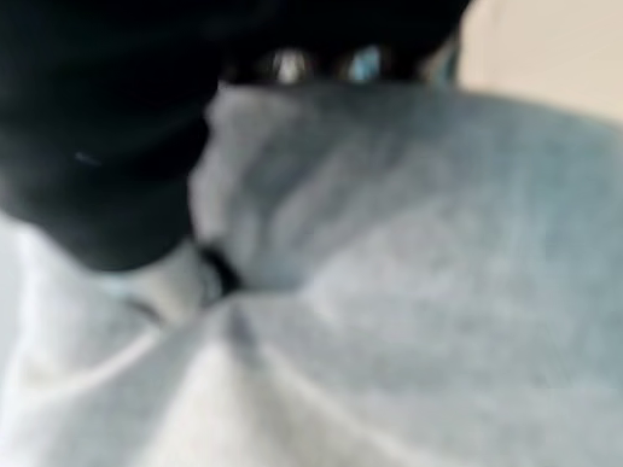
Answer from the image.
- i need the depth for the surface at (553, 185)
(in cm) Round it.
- It's roughly 9 cm from the lens.
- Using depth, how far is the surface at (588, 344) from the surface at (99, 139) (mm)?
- The distance is about 96 mm.
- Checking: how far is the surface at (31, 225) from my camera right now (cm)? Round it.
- Estimated at 7 cm.
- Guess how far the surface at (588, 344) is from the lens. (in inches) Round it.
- Somewhere near 3 in.
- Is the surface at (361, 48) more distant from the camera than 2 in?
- Yes
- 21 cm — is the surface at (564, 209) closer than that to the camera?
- Yes
